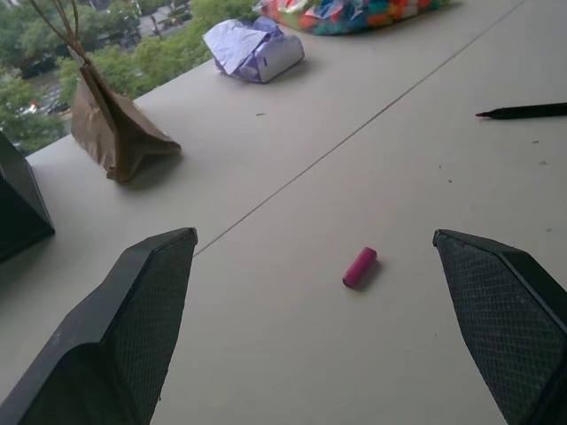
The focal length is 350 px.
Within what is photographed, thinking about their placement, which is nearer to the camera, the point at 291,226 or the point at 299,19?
the point at 291,226

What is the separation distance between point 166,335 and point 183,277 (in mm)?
18

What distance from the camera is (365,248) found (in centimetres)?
25.3

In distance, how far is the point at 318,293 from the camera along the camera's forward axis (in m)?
0.248

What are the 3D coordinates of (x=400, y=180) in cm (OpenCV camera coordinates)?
(10.3, -3.0, 30.7)

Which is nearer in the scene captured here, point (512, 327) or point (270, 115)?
point (512, 327)

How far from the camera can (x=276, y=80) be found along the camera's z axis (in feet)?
1.672

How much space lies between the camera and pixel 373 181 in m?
0.315

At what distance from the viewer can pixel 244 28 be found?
545 millimetres

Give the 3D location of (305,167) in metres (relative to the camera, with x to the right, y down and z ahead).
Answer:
(0.022, -0.047, 0.352)

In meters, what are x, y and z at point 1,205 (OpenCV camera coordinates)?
(-0.284, -0.009, 0.348)

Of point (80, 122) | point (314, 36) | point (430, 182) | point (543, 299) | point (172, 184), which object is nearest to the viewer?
point (543, 299)

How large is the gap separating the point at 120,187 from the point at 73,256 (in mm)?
101

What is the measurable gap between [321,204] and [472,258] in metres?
0.227

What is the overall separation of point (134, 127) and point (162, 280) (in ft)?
1.286

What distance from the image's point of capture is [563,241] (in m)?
0.230

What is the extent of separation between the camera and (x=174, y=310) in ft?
0.271

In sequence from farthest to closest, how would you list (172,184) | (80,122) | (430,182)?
(80,122), (172,184), (430,182)

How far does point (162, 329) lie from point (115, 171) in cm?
38.9

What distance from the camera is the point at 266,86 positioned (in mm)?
505

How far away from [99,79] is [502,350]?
45.6 centimetres

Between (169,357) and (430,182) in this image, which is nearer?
(169,357)

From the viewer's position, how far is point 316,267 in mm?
264
